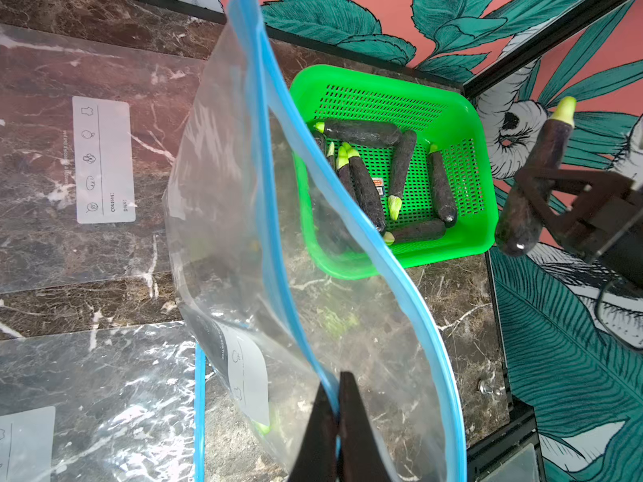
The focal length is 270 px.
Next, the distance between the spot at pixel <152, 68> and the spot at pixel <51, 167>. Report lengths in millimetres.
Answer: 164 mm
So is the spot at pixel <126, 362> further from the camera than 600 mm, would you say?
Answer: no
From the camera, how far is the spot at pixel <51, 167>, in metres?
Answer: 0.314 m
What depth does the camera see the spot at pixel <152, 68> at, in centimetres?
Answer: 36.4 cm
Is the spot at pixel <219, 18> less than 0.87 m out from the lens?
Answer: yes
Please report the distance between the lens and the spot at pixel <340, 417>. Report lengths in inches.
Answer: 2.9 in
